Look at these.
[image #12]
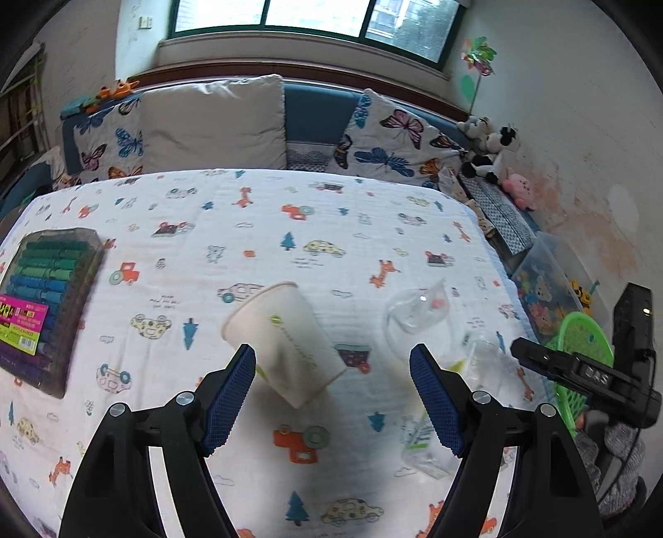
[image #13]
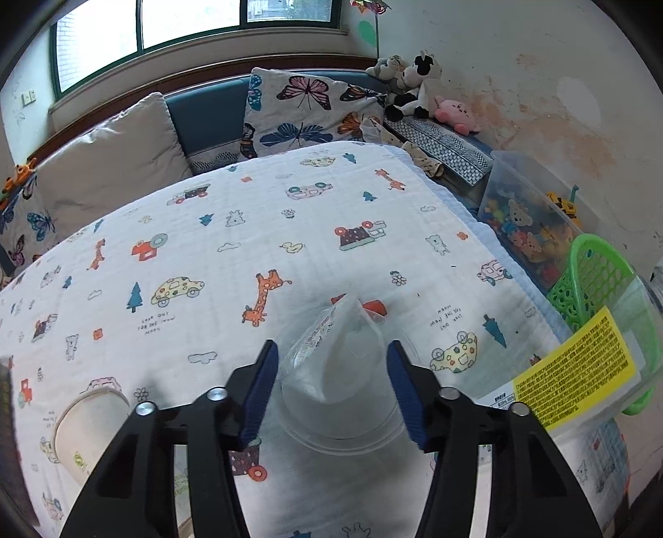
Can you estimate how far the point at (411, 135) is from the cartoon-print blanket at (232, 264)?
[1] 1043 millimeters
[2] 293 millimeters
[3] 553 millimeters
[1]
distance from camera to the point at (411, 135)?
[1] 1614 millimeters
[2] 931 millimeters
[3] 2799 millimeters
[2]
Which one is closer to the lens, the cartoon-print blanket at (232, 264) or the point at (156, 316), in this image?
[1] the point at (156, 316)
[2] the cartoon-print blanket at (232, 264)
[1]
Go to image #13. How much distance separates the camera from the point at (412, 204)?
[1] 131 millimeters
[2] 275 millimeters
[2]
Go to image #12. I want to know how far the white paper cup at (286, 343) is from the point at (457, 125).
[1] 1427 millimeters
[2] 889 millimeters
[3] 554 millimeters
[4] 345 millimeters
[1]
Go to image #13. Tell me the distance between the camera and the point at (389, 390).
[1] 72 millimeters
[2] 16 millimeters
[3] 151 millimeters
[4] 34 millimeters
[3]
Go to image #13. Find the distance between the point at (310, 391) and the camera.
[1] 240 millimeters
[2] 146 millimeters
[2]
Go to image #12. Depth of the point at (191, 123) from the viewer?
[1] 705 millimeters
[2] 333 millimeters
[1]
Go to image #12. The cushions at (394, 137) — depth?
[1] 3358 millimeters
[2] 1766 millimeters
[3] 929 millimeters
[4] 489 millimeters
[3]
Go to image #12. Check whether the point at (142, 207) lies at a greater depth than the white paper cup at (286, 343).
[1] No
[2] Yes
[2]
